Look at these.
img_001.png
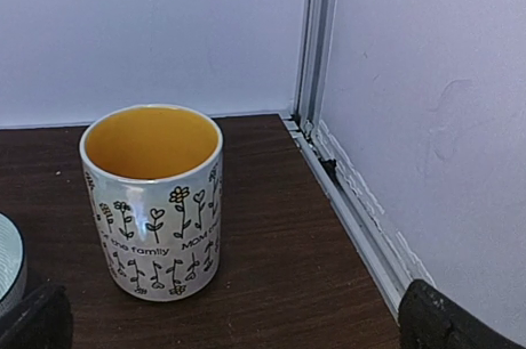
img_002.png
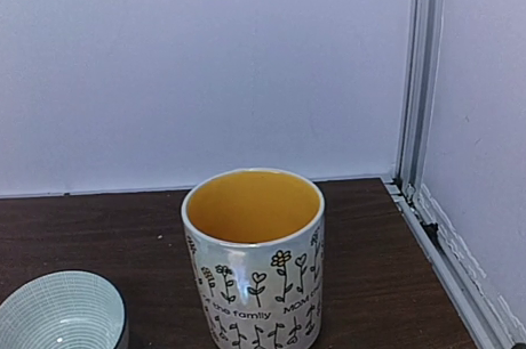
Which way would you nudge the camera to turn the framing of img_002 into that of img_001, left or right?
right
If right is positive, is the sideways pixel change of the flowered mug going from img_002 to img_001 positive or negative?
negative
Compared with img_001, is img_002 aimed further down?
no
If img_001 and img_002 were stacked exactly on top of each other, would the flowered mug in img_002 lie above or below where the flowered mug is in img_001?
below
